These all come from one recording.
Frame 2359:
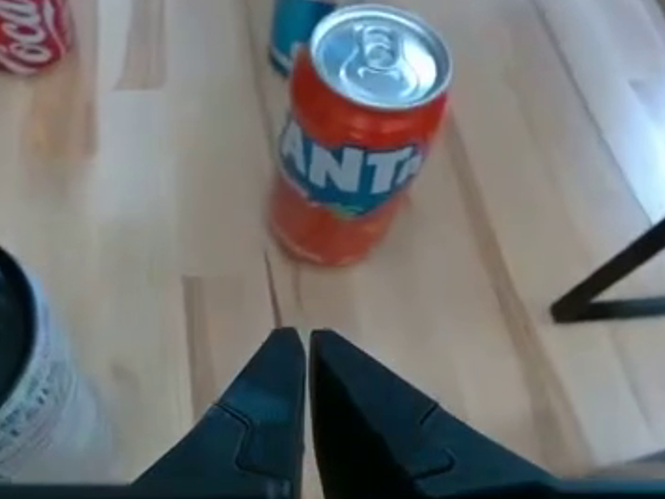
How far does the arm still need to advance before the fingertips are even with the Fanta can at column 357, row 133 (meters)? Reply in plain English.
The Fanta can at column 357, row 133 is 0.133 metres ahead.
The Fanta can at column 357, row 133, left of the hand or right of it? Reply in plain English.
Right, judging by the image.
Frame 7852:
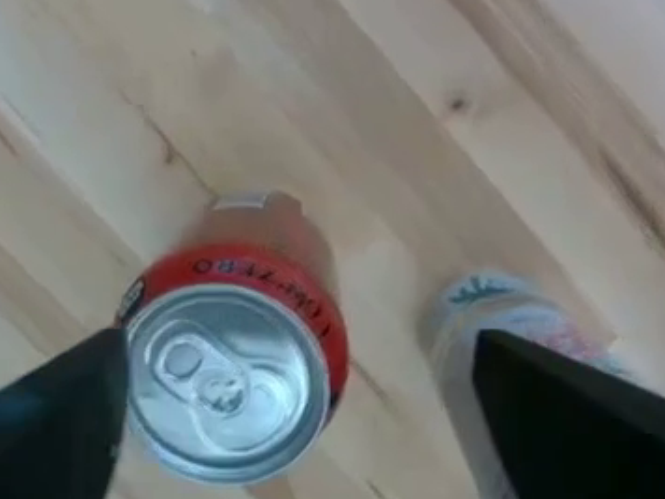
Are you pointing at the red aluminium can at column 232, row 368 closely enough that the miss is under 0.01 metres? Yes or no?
No.
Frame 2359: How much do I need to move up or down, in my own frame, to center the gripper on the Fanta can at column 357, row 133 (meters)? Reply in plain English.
That's 0.019 metres up, gripper frame.
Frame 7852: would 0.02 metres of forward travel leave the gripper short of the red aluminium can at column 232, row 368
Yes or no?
Yes.
